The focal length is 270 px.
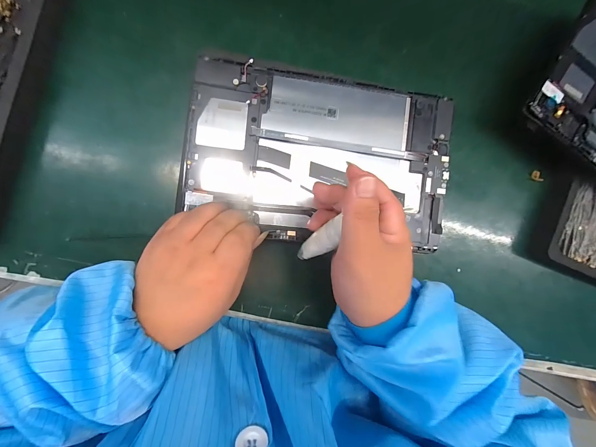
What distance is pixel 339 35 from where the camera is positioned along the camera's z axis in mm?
275

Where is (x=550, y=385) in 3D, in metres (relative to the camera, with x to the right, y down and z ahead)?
(0.701, 0.449, 0.745)

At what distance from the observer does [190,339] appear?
20.1 centimetres

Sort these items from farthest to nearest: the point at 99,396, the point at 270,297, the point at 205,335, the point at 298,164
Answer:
the point at 270,297 > the point at 298,164 > the point at 205,335 > the point at 99,396

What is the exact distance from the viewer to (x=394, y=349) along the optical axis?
0.552 feet

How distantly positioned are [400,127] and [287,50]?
134 mm

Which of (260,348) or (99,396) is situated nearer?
(99,396)

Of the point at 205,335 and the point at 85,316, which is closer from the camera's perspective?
the point at 85,316

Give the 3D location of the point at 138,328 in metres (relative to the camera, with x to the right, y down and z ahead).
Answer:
(-0.105, 0.069, 0.177)

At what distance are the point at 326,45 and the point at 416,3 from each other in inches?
4.51

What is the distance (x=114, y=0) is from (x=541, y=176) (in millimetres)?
457

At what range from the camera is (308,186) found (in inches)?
9.73

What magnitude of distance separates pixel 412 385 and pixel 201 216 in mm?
187

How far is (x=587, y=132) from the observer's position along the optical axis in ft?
0.827

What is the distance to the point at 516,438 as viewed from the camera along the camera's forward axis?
0.178 metres

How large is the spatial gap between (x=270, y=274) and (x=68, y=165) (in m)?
0.205

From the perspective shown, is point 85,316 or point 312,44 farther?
point 312,44

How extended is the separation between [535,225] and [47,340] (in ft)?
1.426

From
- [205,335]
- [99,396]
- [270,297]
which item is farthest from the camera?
[270,297]

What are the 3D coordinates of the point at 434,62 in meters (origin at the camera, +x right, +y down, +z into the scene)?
(0.143, -0.169, 0.282)

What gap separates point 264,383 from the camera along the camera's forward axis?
20.4cm

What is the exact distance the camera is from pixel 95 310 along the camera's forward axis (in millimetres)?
175

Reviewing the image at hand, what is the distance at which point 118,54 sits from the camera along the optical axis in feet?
0.777
